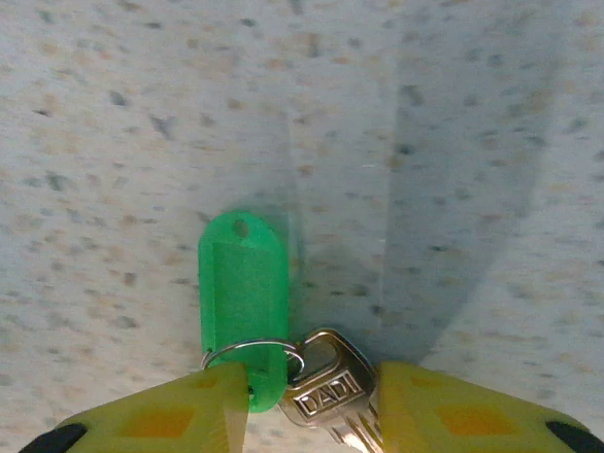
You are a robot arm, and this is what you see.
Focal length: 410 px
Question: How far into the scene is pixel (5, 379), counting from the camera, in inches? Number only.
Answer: 4.4

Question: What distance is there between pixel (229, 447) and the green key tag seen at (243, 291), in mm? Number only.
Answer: 30

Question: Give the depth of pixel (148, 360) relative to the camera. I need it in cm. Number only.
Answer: 10.2

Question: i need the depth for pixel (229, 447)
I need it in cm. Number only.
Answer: 7.7

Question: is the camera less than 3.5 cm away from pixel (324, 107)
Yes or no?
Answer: No.

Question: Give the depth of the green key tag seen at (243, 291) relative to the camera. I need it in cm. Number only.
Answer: 8.7

